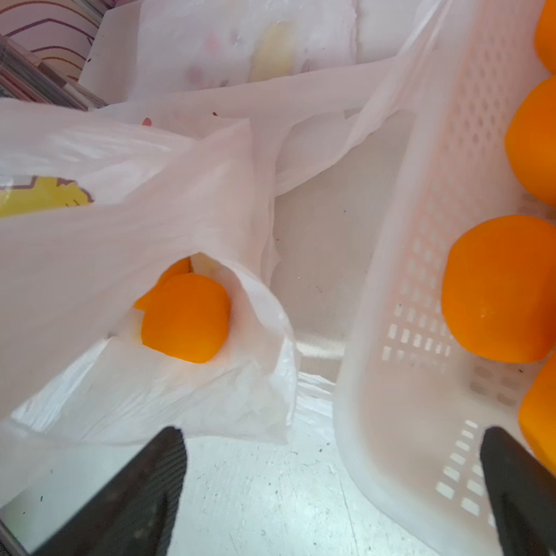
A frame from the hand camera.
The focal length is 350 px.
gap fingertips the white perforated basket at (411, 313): 10 cm
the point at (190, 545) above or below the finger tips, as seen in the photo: below
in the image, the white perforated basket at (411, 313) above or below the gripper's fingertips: above
